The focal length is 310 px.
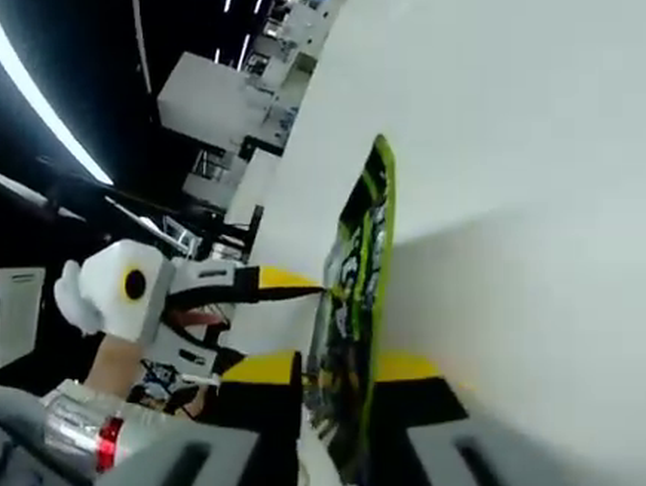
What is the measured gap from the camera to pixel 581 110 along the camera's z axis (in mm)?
70

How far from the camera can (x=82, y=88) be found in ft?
7.057

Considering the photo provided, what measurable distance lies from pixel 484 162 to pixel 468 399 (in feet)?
0.302

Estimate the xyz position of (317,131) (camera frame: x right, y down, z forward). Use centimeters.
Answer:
(-1.0, -16.7, 44.8)

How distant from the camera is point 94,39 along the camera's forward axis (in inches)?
74.03

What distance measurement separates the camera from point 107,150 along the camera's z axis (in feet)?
10.581

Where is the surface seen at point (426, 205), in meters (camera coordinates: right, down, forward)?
(0.051, -0.018, 0.146)

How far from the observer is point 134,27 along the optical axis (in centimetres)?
238.5

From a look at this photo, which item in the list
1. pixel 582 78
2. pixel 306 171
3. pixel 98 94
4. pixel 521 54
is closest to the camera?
pixel 582 78

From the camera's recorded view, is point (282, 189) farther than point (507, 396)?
Yes

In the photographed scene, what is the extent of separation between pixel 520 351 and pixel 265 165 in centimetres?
214.2

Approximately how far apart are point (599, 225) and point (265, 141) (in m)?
4.510

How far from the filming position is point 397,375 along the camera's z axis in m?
0.092

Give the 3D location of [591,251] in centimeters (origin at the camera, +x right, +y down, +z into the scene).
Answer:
(7.4, 0.5, 6.3)

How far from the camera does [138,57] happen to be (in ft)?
9.334

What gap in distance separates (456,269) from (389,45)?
25.7 centimetres

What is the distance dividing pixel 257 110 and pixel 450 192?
4455 millimetres

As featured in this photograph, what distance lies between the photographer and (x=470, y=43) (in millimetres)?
138

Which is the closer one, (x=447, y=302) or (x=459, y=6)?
(x=447, y=302)

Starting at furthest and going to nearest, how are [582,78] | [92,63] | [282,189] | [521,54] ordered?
[92,63], [282,189], [521,54], [582,78]

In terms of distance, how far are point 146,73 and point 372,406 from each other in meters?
4.517

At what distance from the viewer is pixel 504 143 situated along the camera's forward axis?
0.105m

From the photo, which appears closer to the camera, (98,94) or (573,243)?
(573,243)
